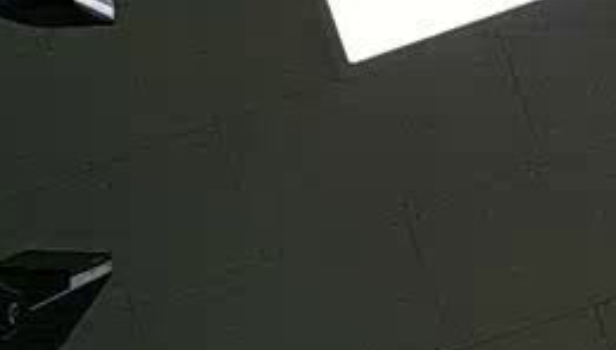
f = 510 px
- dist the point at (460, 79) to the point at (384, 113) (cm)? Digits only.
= 16.3
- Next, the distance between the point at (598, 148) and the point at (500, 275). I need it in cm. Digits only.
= 31.3
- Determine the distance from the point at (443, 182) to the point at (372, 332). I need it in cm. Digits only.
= 33.2
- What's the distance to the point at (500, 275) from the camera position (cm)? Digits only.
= 101.4
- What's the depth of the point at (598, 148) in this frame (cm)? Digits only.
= 97.7
